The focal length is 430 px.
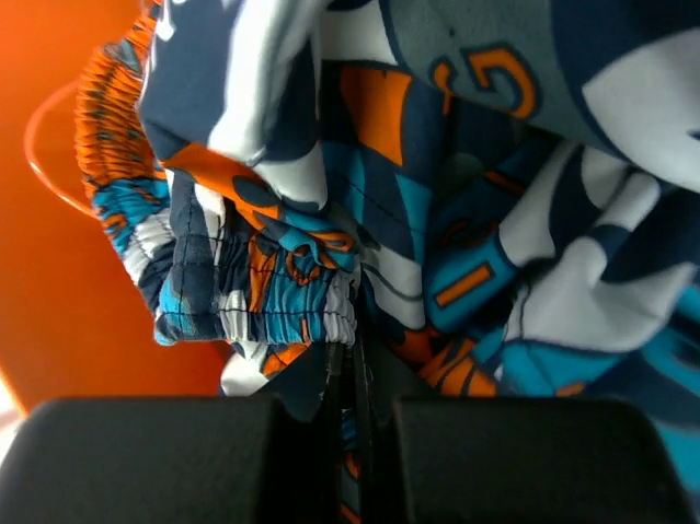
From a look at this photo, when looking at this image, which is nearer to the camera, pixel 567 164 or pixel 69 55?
pixel 567 164

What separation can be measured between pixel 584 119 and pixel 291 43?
47mm

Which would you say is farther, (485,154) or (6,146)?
(6,146)

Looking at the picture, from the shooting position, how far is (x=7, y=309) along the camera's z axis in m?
0.16

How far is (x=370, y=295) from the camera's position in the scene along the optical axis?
0.350 ft

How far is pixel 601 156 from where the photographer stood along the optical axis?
77mm

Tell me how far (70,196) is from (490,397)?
0.21m

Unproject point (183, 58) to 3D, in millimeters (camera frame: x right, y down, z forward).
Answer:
(-29, -36, 75)

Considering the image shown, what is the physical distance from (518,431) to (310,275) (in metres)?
0.08

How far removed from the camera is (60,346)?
162mm

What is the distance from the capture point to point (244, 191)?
90 mm

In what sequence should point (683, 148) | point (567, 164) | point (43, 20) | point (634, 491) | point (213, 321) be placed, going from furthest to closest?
point (43, 20), point (213, 321), point (567, 164), point (683, 148), point (634, 491)

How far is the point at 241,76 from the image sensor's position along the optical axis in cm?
7.0

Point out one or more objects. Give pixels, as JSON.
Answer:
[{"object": "shorts", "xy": [492, 220]}]

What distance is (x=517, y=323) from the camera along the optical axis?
0.08 meters

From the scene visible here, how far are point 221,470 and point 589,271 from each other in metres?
0.07

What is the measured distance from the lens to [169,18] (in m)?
0.07

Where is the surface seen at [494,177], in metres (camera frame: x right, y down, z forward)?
(0.034, -0.020, 0.101)
